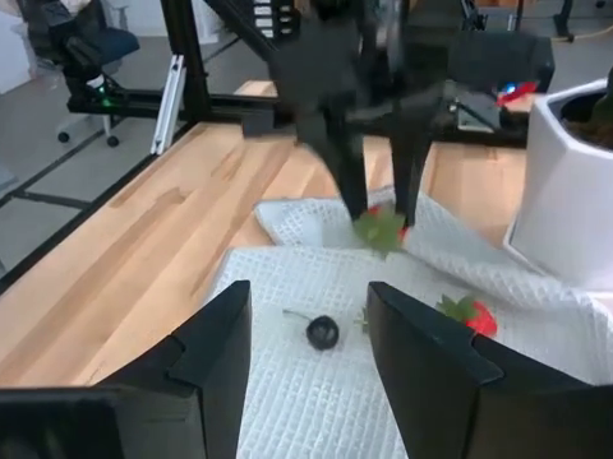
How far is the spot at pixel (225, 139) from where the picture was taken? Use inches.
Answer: 24.3 inches or so.
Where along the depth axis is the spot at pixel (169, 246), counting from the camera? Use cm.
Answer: It's roughly 42.8 centimetres from the lens.
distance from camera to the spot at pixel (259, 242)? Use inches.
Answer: Its depth is about 16.8 inches.
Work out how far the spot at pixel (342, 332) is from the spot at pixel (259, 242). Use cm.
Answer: They're about 14.0 centimetres apart.
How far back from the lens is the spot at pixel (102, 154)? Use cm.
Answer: That's 239.9 centimetres.
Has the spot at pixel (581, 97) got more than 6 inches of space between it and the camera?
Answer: yes
